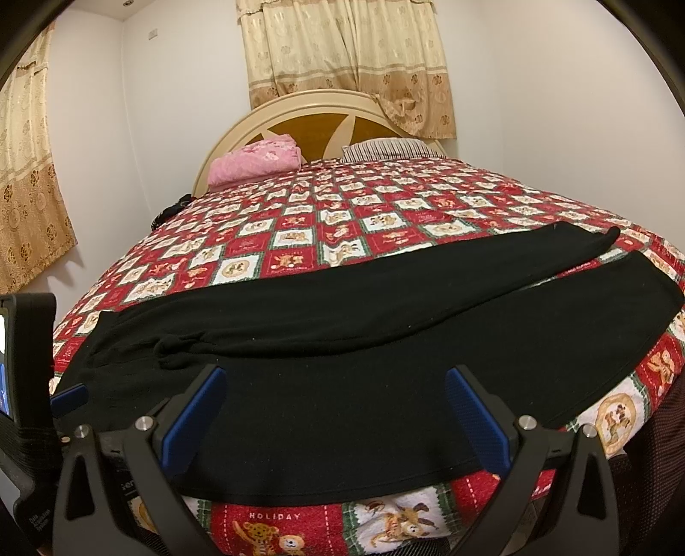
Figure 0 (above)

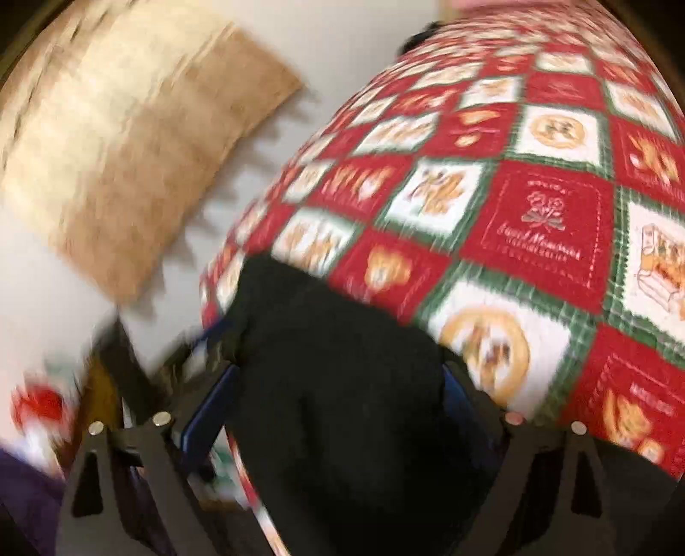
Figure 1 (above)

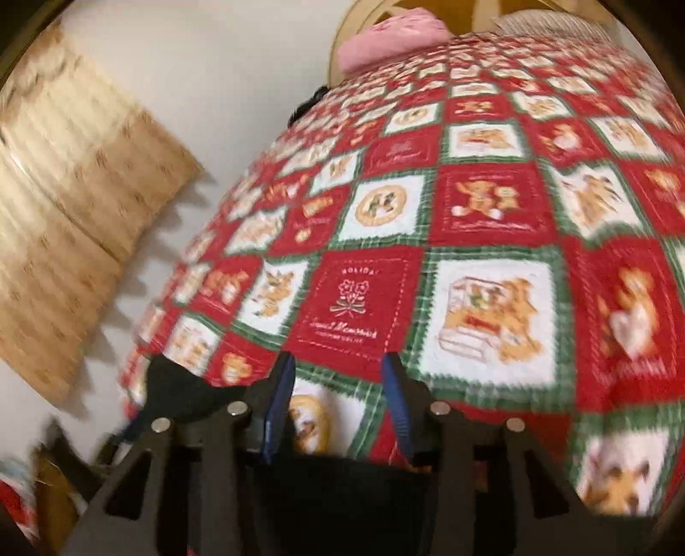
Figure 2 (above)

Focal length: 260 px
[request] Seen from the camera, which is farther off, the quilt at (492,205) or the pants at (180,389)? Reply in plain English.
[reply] Looks like the pants.
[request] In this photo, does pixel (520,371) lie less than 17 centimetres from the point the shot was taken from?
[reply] Yes
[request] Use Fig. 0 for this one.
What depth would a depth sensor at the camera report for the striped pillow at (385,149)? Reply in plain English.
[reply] Looks like 138.9 centimetres.
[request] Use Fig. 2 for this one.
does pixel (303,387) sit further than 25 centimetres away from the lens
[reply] No
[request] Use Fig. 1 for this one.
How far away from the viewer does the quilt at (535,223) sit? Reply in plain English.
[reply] 11.2 centimetres from the camera.
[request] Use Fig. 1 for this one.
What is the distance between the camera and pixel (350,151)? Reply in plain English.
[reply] About 34.0 centimetres from the camera.
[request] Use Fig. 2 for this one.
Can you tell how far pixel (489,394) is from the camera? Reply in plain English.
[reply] Approximately 9.7 centimetres.
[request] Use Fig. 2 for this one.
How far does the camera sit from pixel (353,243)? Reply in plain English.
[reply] Roughly 20.8 centimetres.
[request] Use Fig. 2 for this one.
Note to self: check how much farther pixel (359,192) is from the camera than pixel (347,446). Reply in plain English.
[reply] Close to 13.0 centimetres.
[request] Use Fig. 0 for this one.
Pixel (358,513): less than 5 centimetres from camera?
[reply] No
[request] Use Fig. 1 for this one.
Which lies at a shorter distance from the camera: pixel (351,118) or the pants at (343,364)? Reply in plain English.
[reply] Looks like the pants at (343,364).
